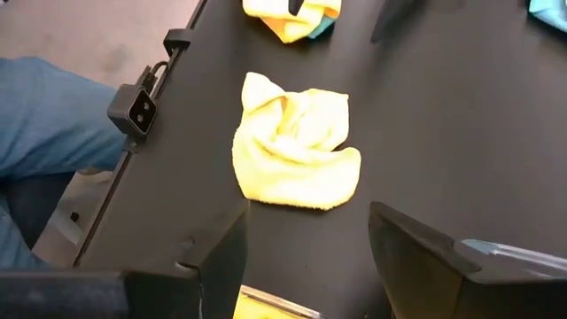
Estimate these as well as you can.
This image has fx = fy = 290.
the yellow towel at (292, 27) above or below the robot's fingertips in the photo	above
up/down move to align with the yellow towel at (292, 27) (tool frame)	up by 9.3 centimeters
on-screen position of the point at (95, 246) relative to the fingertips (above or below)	below
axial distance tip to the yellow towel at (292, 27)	36.1 centimeters
